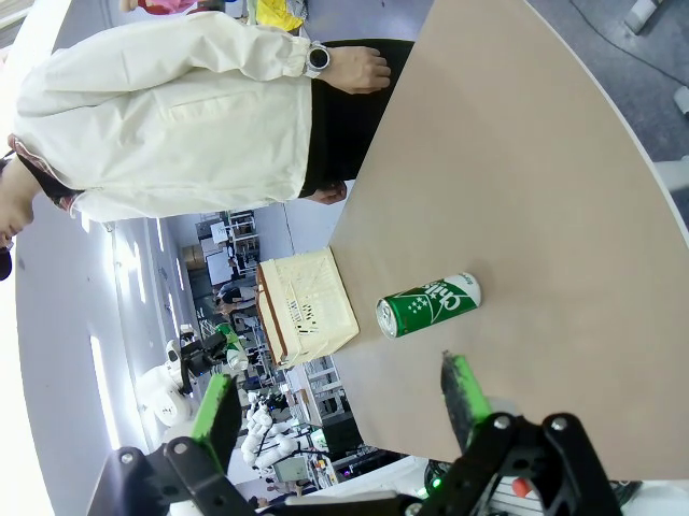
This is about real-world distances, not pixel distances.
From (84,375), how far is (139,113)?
3.048 m

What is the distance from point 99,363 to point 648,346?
12.737 ft

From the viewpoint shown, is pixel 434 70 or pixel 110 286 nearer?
pixel 434 70

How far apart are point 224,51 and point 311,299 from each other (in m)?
0.630

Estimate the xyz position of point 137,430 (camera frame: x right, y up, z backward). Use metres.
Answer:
(-2.192, -1.743, -3.455)

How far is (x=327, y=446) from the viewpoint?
2909 millimetres

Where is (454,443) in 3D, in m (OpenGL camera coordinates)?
(0.200, -0.326, -0.645)

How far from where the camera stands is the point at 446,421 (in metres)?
0.666

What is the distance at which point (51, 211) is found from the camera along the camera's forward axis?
269.5 centimetres

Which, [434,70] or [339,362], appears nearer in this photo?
[434,70]

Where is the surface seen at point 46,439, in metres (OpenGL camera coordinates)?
(-1.957, -1.141, -1.834)

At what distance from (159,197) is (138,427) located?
3.827 metres

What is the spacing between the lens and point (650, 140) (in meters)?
0.872

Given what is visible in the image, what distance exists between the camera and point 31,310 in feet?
6.983

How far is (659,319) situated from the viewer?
25.5 cm

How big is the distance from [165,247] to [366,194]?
5.159 m

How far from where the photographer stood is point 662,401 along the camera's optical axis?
254mm

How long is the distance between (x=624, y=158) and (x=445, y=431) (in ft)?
1.905

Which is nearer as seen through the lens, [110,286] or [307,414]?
[307,414]

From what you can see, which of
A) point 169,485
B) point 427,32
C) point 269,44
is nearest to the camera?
point 169,485

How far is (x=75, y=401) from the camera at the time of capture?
2417 mm

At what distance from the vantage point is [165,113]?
1.989 ft

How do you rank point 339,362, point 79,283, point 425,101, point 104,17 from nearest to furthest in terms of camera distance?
point 425,101, point 339,362, point 79,283, point 104,17
